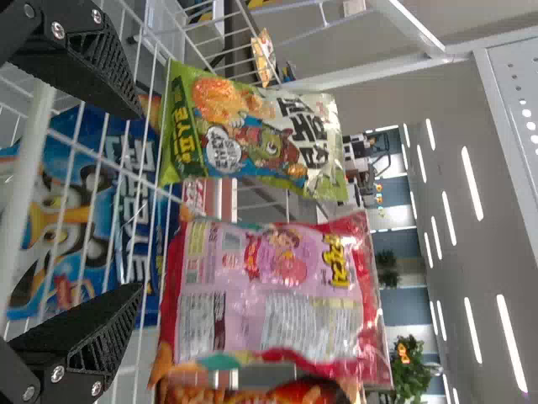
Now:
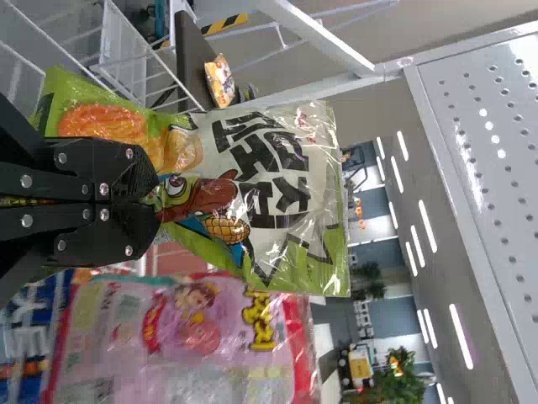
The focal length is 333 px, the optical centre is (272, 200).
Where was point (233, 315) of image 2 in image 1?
[315, 256]
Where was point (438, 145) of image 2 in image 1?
[502, 123]
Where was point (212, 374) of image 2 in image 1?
[300, 300]
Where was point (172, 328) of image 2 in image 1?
[268, 261]
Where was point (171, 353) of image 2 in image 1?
[268, 280]
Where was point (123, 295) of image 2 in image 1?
[225, 232]
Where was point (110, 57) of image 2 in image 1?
[153, 28]
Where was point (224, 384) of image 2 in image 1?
[309, 309]
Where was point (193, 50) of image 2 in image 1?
[240, 25]
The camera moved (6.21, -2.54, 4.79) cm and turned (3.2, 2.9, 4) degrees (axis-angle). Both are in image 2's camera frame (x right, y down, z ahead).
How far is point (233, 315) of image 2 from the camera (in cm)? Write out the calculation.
In image 1: (315, 256)
Lens distortion: small
Without the rotation = (315, 256) rotated by (-3.2, -2.9, -4) degrees = (303, 272)
Parallax in x = 303 - 233 = 70 px
Pixels from centre = 303 - 272 = 31 px
Depth = (focal length * move right - pixels from centre * move ahead) / parallax = (333 * 6.21 - 31 * 4.79) / 70 = (2067.93 - 148.49) / 70 = 1919.44 / 70 = 27.4 cm
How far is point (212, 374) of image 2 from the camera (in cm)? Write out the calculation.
In image 1: (300, 300)
Lens distortion: small
Without the rotation = (300, 300) rotated by (-3.2, -2.9, -4) degrees = (291, 319)
Parallax in x = 291 - 212 = 79 px
Pixels from centre = 291 - 272 = 19 px
Depth = (focal length * move right - pixels from centre * move ahead) / parallax = (333 * 6.21 - 19 * 4.79) / 79 = (2067.93 - 91.01) / 79 = 1976.92 / 79 = 25.0 cm
